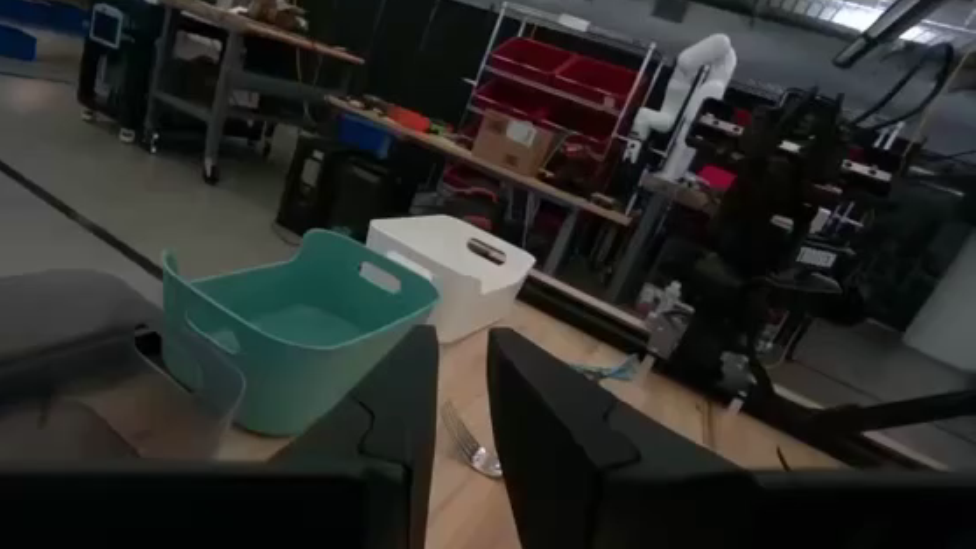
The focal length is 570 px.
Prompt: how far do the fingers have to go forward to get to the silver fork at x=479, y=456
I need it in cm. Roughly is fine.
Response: 24 cm.

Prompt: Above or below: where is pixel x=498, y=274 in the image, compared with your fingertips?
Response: Above.

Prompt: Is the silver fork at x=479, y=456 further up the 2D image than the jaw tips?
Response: No.

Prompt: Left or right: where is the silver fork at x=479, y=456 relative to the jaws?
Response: Right.

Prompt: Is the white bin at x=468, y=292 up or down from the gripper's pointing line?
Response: Down.

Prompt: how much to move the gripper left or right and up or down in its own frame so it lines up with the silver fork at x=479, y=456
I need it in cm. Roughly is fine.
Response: Right by 3 cm / down by 22 cm.

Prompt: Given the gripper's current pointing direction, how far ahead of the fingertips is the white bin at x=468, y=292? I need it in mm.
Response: 413 mm.

